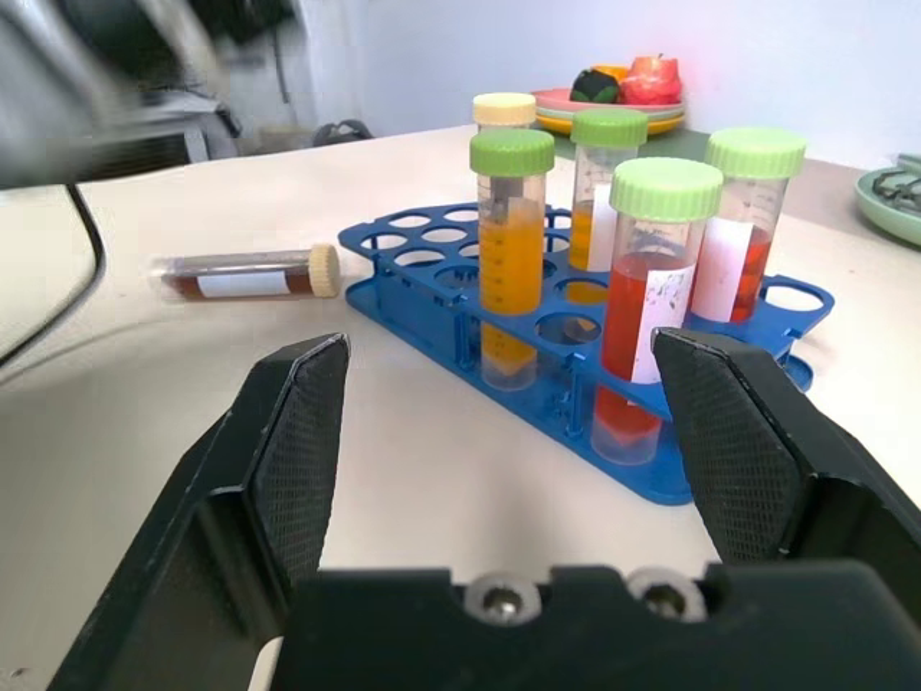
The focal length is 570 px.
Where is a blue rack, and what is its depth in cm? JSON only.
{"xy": [420, 294], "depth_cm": 29.1}
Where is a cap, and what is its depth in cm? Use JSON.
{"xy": [667, 190], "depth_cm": 17.1}
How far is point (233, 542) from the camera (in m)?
0.062
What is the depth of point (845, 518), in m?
0.061
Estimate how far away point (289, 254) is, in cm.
35.2
